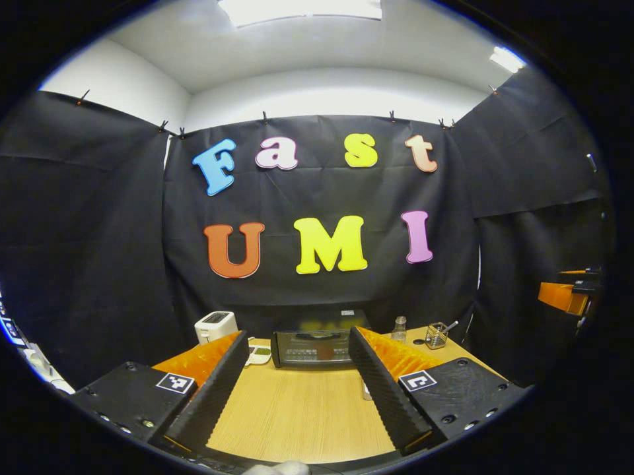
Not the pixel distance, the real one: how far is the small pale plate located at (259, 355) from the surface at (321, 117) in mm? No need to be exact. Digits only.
1404
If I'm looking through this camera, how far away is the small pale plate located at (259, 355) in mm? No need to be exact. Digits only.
699
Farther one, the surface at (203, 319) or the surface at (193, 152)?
surface at (193, 152)
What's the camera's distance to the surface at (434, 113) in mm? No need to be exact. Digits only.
1093
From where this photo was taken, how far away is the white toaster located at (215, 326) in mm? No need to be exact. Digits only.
683
